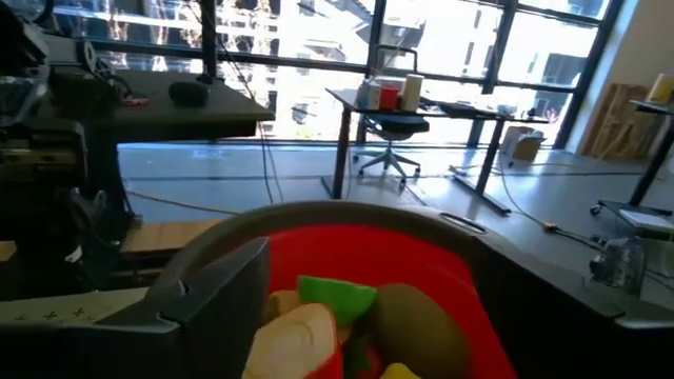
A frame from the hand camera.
point (554, 117) z-depth:
4.5m
point (417, 78) z-depth:
2.1m
point (335, 67) z-depth:
3.4m
point (500, 118) z-depth:
2.4m
point (592, 177) z-depth:
3.8m
point (369, 177) z-depth:
3.1m
